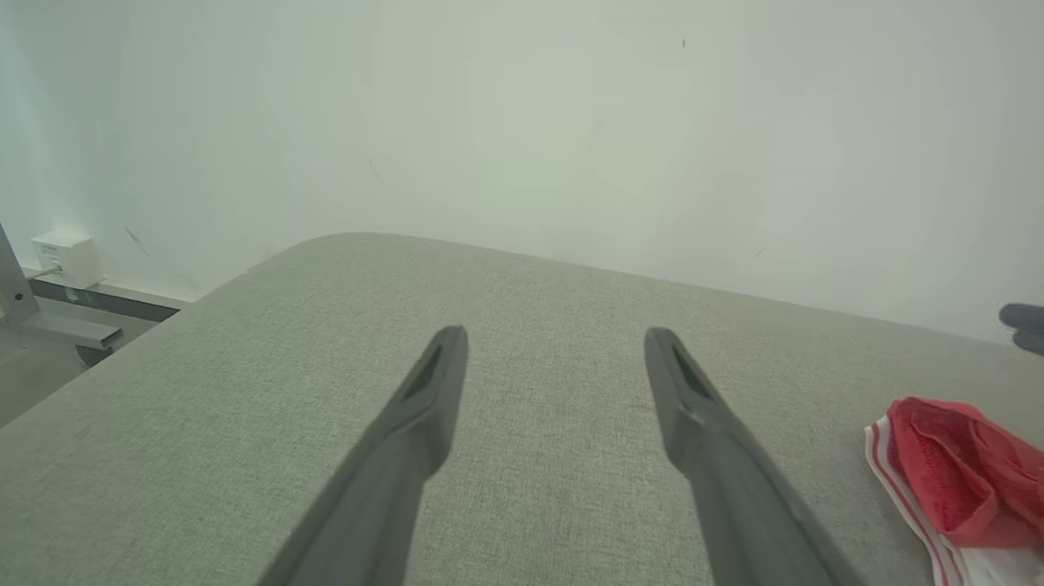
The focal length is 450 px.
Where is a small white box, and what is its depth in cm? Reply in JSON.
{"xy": [66, 250], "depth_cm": 73.5}
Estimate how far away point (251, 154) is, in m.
0.66
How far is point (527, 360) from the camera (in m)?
0.31
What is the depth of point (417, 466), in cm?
7.9
